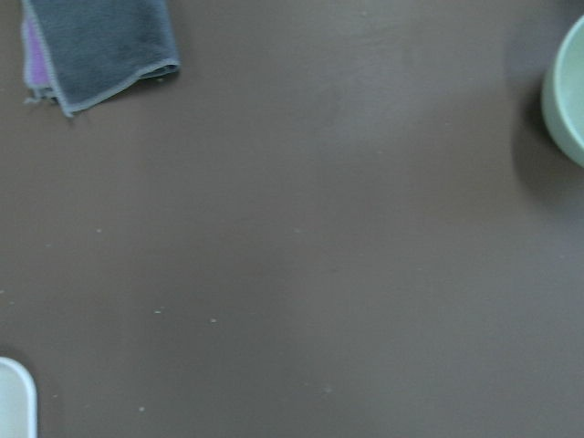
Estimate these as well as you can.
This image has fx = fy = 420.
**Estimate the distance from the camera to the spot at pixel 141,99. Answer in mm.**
About 359 mm.

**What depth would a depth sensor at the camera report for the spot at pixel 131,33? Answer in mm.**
About 353 mm from the camera.

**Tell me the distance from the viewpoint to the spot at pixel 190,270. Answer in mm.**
Maybe 345 mm.

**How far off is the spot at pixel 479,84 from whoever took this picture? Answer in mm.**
I'd say 345 mm.

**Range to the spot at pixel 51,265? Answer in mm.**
Roughly 351 mm from the viewpoint.

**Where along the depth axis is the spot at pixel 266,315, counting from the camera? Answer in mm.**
338 mm.

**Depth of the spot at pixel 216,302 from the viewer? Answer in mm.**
It's 341 mm away.

